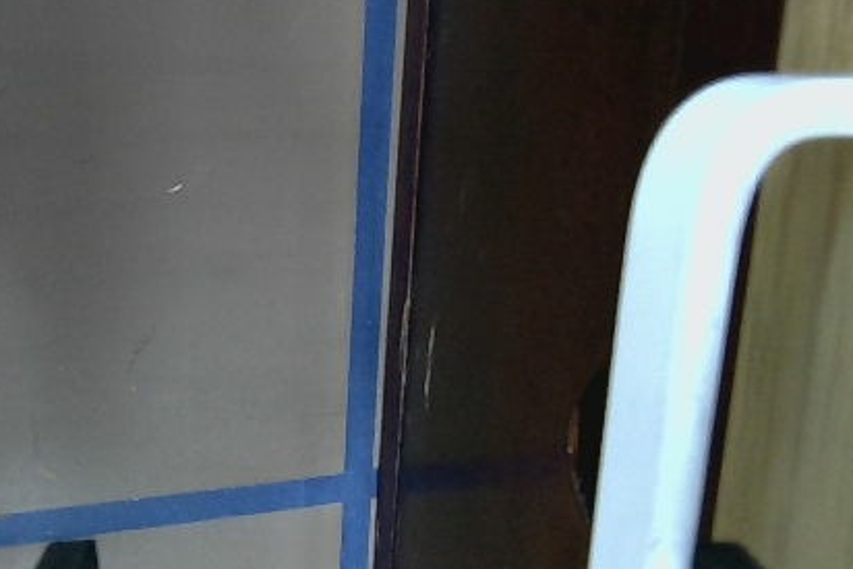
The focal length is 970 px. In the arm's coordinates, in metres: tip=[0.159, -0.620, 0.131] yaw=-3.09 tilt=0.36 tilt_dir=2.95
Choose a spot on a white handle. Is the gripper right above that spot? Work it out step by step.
White handle: pixel (671, 379)
Going straight down, the gripper lands at: (194, 265)
Gap right in the picture ~ 0.029 m
Gap up in the picture ~ 0.029 m (as if seen from straight overhead; perspective puts the point's pixel below the landing spot)
Picture right, in the arm's axes = (cos(yaw), sin(yaw)) = (cos(-3.09), sin(-3.09)) = (-0.999, -0.052)
Picture up, in the arm's axes = (-sin(yaw), cos(yaw)) = (0.052, -0.999)
Move = gap right * picture right + gap up * picture up = 0.029 * (-0.999, -0.052) + 0.029 * (0.052, -0.999) = (-0.027, -0.030) m
Target = tip + move = (0.159, -0.620) + (-0.027, -0.030) = (0.132, -0.650) m
Distance to move = sqrt((-0.027)**2 + (-0.030)**2) = 0.040 m
Lined up (within 0.02 m)? 0.040 >= 0.02, so no
